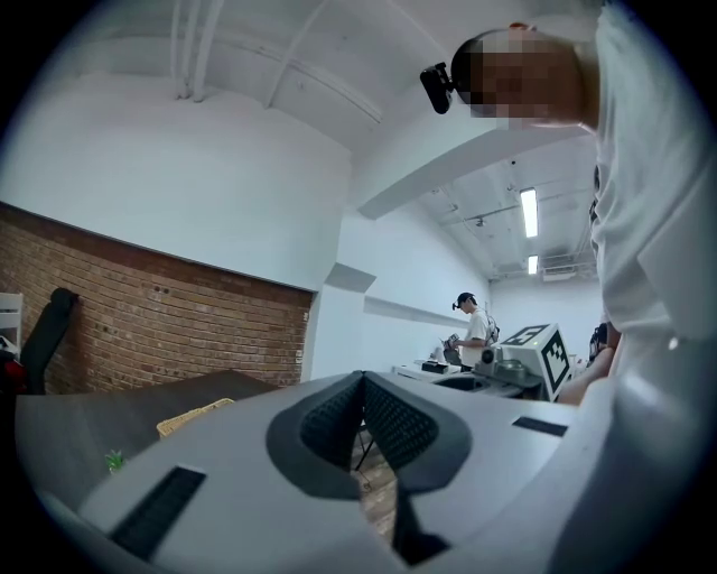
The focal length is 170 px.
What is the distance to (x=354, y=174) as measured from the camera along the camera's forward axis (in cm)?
151.5

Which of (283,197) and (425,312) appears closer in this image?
(283,197)

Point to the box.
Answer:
(193, 418)

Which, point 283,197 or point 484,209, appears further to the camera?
point 484,209

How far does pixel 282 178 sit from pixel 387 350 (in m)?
1.933

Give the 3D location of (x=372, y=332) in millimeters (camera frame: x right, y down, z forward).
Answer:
(131, 460, 1701)

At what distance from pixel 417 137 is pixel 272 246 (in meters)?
1.259

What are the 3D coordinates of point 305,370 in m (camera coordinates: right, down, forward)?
(-0.423, 0.643, 1.200)

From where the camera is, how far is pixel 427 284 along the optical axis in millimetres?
2246

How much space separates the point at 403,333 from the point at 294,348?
129.5 centimetres

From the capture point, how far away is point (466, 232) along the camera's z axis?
110.02 inches

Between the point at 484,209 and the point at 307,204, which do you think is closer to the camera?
the point at 307,204

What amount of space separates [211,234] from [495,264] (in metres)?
5.254

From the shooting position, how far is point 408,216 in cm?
214.8

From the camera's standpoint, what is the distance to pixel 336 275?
1.234 meters

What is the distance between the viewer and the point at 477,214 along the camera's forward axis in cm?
232.9

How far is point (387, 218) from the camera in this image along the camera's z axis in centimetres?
187.1

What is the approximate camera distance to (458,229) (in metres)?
2.757
